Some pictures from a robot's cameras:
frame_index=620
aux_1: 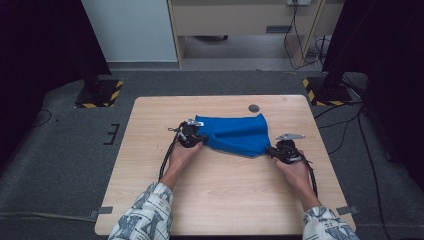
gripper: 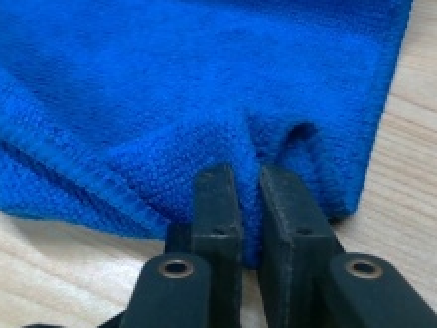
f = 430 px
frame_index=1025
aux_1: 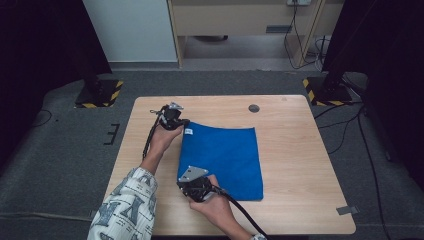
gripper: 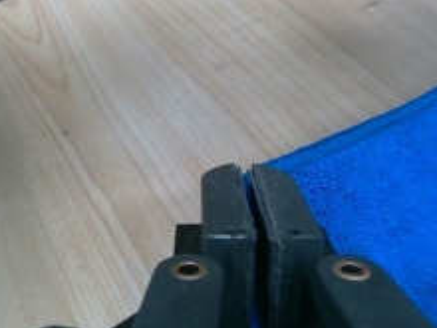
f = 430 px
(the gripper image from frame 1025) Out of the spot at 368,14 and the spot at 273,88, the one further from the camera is the spot at 368,14.
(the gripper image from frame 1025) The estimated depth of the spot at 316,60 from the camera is 221mm.
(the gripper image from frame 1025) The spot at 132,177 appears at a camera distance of 177mm.
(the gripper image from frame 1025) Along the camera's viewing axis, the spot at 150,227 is 164mm out.
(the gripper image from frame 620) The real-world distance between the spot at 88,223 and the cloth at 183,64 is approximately 62mm.
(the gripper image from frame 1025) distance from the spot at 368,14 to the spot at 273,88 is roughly 82mm
